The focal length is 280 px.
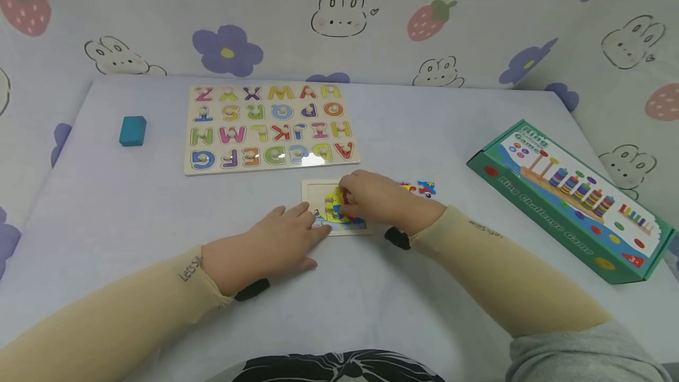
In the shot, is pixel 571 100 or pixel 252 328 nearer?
pixel 252 328

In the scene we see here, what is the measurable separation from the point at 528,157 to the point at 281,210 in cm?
44.2

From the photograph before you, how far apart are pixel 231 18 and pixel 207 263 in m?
0.44

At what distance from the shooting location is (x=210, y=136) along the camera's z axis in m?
0.49

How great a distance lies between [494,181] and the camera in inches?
19.93

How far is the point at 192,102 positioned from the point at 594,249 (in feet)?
2.43

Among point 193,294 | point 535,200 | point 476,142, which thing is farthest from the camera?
point 476,142

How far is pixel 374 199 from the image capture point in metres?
0.35

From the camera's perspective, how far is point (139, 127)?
474 mm

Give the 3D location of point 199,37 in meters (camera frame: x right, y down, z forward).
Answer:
(-0.236, -0.295, 0.483)

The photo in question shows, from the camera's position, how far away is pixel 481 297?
0.31 meters

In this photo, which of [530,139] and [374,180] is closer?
[374,180]

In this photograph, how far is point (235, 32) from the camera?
0.48 m

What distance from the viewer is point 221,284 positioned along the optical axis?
0.27m

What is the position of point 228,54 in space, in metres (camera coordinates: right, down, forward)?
(-0.197, -0.280, 0.513)

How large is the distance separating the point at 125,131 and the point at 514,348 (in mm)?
638

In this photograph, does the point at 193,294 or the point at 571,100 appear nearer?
the point at 193,294

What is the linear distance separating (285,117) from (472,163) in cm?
36.4

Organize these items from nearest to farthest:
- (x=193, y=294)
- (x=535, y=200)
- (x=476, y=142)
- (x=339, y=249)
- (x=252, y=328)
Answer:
(x=193, y=294) → (x=252, y=328) → (x=339, y=249) → (x=535, y=200) → (x=476, y=142)

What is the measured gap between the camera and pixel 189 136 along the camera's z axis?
484mm

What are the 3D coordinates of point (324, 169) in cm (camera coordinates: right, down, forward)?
(-1.7, -4.1, 48.8)

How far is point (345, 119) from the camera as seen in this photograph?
0.54 m

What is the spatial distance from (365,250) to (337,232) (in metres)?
0.05
